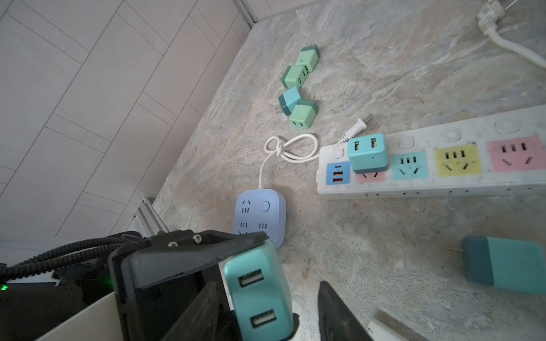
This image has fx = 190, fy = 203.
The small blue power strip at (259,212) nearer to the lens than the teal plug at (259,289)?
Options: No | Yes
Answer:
No
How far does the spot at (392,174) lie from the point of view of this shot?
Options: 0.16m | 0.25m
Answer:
0.25m
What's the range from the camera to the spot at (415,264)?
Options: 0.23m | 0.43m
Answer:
0.23m
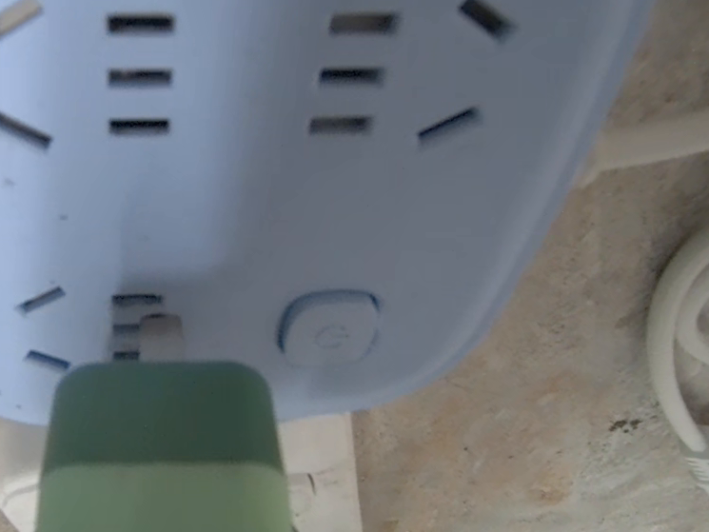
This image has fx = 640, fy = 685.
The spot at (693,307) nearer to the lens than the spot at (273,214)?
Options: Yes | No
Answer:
No
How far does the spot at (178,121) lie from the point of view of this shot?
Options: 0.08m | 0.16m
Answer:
0.08m
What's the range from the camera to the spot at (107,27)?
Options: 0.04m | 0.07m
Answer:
0.07m
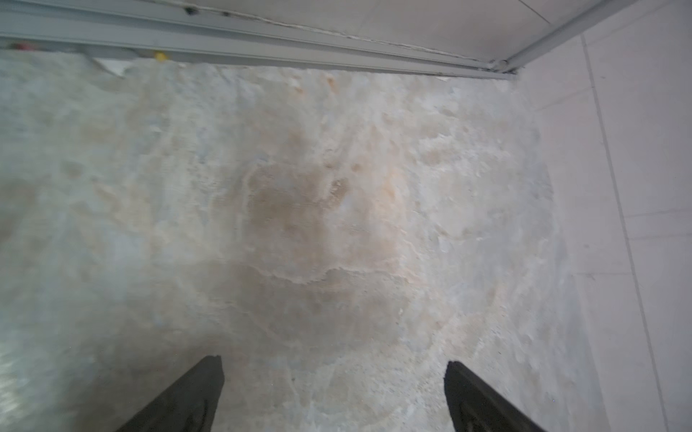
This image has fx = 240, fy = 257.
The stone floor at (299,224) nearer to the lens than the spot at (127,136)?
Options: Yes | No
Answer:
No
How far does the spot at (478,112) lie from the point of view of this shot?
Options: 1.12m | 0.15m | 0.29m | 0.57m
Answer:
0.29m
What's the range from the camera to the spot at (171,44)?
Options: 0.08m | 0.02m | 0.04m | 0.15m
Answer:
0.15m
